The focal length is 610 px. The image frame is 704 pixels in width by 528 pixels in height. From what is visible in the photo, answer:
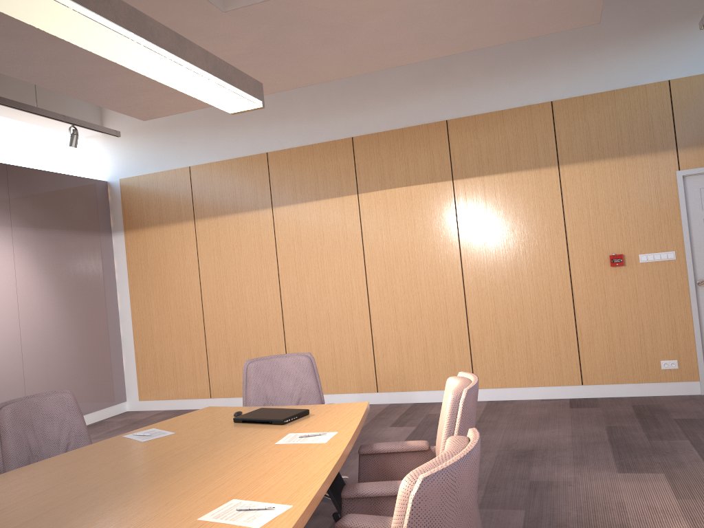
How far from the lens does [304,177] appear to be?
7141 mm

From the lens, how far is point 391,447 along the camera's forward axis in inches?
112

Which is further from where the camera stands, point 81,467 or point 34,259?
point 34,259

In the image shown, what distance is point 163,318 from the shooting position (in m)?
7.79

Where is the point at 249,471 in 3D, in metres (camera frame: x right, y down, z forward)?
(-0.38, 0.76, 2.24)

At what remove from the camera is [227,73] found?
2983mm

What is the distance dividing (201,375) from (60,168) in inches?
126

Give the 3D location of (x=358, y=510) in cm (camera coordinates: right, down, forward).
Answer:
(2, 94, 232)

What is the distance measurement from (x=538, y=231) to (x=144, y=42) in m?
4.81

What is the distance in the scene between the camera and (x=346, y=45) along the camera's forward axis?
172 inches

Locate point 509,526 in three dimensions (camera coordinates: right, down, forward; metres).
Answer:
(0.85, 1.42, 3.30)

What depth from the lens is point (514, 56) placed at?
6369 millimetres

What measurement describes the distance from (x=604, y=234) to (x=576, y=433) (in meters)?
2.15

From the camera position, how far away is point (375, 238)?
6.86 metres

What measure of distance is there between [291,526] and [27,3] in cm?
181

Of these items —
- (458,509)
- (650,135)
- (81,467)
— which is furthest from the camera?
(650,135)

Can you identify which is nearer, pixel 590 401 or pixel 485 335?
pixel 590 401

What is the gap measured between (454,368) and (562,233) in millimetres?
1812

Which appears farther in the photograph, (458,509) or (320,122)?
(320,122)

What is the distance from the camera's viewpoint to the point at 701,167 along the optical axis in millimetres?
5808

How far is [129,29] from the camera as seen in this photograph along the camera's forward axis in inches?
90.7

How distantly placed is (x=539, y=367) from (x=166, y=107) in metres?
4.43

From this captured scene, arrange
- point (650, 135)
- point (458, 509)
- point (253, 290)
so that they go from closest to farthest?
point (458, 509) → point (650, 135) → point (253, 290)
